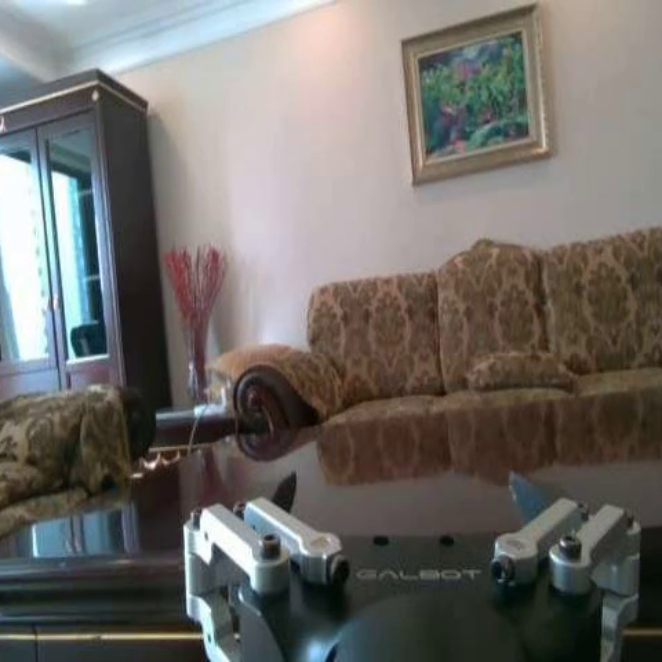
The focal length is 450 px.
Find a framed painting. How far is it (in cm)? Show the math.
Location: (473, 75)
Opposite edges: (407, 100), (545, 87)
Size in pixels = sqrt((545 - 407)^2 + (100 - 87)^2) = 139 px
Physical size: about 79.4 cm
Depth = focal length * physical size / size in pixels = 450 * 79.4 / 139 = 257.1 cm
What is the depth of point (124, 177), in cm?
284.2
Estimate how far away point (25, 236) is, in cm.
287.3
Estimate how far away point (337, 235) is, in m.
2.83
